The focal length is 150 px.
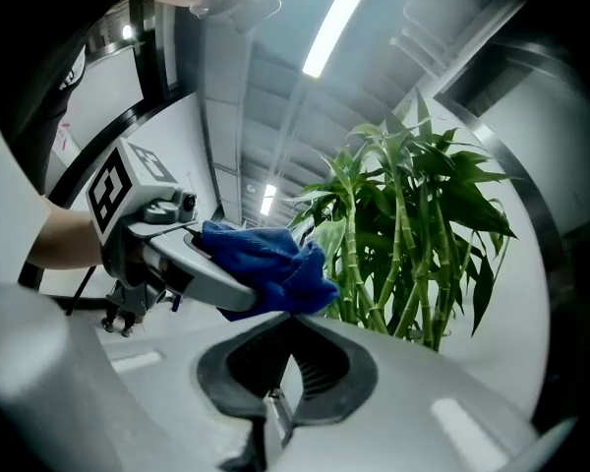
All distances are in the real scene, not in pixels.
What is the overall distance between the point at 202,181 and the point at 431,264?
4.021m

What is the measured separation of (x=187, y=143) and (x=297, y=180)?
2.178 m

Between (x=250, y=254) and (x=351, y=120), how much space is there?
2.297 m

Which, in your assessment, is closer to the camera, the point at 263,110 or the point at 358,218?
the point at 358,218

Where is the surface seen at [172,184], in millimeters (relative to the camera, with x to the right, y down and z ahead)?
(-124, -53, 121)

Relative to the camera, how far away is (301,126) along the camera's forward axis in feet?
6.227

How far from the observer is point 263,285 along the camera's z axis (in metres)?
0.114

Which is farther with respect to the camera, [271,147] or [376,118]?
[271,147]

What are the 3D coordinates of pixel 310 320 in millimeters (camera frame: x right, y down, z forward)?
(11, 58, 93)

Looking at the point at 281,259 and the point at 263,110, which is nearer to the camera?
the point at 281,259

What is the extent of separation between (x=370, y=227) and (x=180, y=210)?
416 millimetres

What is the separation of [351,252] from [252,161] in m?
3.094

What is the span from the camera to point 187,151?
212.0 cm

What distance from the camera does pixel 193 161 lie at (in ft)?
7.957

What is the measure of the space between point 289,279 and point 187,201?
131 millimetres

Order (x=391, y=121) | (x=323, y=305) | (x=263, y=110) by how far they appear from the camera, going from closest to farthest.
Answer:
(x=323, y=305) < (x=391, y=121) < (x=263, y=110)

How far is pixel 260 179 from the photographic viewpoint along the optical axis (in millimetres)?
3176

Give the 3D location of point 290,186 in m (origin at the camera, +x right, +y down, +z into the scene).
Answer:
(-0.095, -1.076, 3.114)

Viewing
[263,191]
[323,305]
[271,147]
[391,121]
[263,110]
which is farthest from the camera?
[263,191]

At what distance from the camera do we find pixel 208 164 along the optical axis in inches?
118.64

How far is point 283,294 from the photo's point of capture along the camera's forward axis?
10.8cm

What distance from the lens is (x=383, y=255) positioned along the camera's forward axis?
1.284ft

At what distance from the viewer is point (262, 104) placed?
171.3 centimetres
